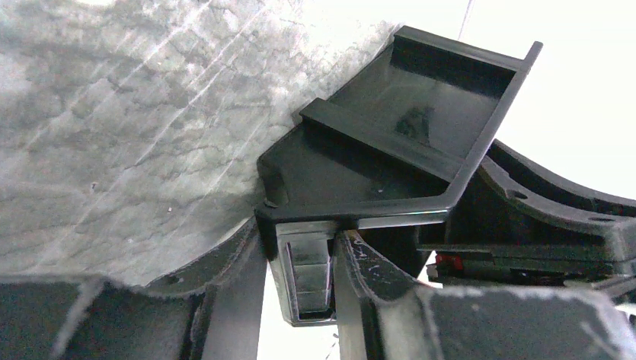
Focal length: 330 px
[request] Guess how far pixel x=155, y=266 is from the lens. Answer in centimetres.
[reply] About 12.0 cm
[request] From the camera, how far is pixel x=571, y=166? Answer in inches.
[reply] About 20.9 in
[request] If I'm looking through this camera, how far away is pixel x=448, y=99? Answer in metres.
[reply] About 0.163 m
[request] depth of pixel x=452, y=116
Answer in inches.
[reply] About 6.1 in
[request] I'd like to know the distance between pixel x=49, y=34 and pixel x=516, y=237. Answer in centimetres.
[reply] About 17.1 cm
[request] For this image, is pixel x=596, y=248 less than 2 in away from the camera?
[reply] No
